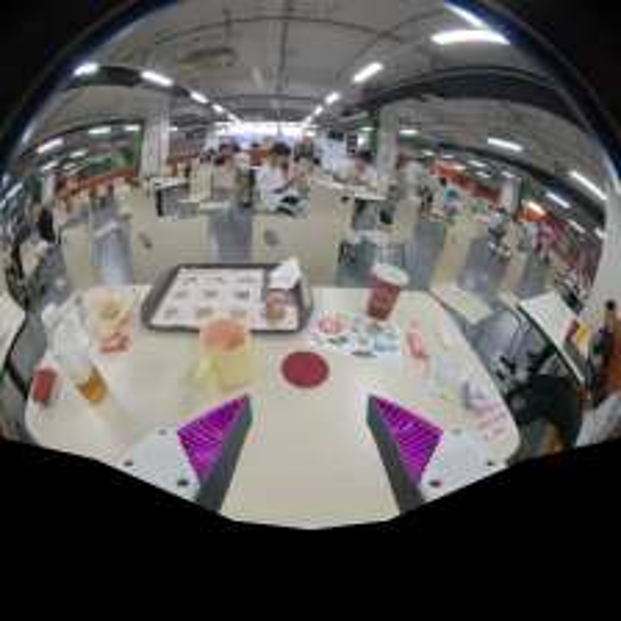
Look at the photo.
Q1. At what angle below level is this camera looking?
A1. approximately 38°

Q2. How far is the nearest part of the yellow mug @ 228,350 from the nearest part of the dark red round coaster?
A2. approximately 6 centimetres

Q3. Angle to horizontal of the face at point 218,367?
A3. approximately 86°

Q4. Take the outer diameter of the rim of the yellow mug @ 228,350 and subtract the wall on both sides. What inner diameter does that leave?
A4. approximately 8 centimetres

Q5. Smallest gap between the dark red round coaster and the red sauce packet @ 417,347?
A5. approximately 21 centimetres

